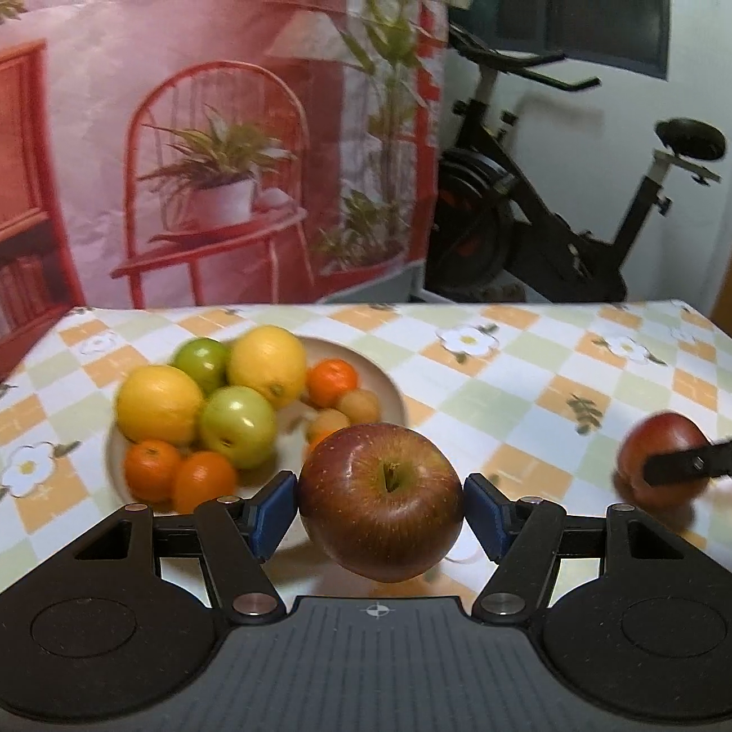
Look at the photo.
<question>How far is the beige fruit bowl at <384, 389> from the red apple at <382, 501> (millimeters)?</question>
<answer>161 mm</answer>
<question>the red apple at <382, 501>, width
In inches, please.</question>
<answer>2.4 in</answer>
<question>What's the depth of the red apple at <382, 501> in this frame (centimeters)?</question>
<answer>13.3 cm</answer>
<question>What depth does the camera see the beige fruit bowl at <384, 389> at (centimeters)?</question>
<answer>29.0 cm</answer>
